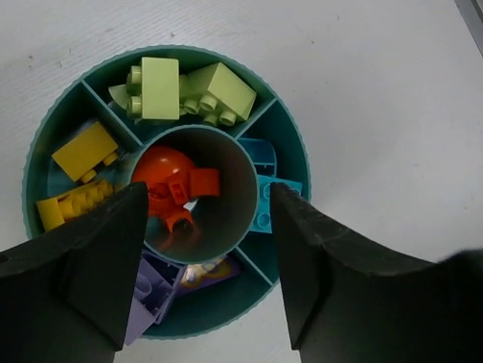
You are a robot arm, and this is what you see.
> Where's the orange lego near 94,146 relative to the claw, left or right?
A) left
B) right
A) left
> Current distance from fingertips to the small orange plastic brick near 204,182?
A) 69 mm
B) 151 mm
A) 69 mm
> What's the distance to the orange lego near 94,146 from the camera position?
A) 110 mm
B) 209 mm
C) 397 mm
D) 58 mm
B) 209 mm
